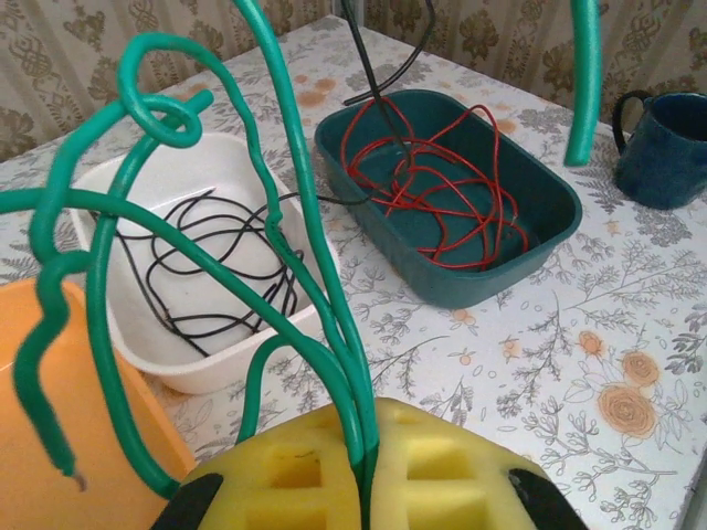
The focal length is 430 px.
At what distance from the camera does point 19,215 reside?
0.44 m

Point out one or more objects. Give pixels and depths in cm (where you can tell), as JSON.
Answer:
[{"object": "white tub", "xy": [210, 373], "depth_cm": 28.1}, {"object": "teal tub", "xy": [475, 282], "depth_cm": 31.2}, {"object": "green cable", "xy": [310, 231]}]

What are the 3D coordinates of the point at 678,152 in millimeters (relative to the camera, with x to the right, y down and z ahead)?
(296, -104, 392)

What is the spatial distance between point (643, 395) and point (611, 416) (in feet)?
0.11

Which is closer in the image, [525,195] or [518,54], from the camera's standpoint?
[525,195]

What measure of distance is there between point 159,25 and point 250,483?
0.65 meters

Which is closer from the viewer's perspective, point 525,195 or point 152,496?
point 152,496

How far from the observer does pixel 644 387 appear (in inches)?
12.84

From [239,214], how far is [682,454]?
0.41m

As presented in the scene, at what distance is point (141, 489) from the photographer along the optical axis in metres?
0.28

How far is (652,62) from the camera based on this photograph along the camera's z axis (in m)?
0.52

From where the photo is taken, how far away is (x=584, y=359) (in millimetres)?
340

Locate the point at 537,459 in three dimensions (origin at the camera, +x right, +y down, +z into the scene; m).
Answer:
(0.124, 0.134, 0.294)

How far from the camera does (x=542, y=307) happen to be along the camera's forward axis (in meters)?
0.37

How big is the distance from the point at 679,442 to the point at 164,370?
1.162ft

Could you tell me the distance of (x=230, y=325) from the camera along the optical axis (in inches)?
13.91

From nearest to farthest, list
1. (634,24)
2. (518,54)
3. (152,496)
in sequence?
(152,496), (634,24), (518,54)

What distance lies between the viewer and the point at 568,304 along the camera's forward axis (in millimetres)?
373
